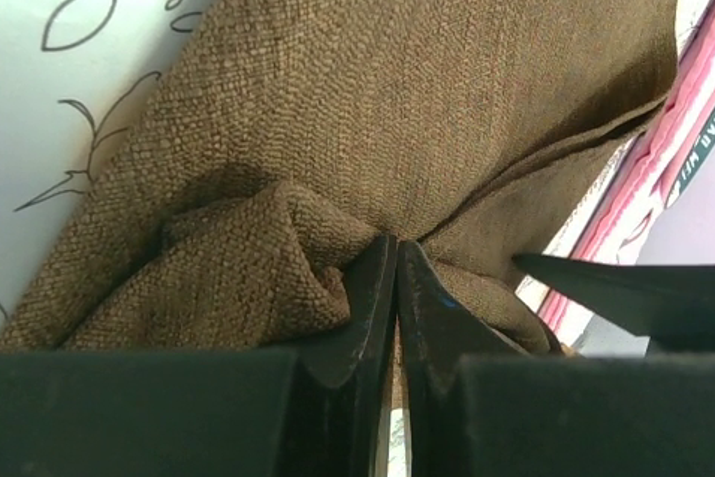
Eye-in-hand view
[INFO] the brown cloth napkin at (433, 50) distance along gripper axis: 1.9 centimetres
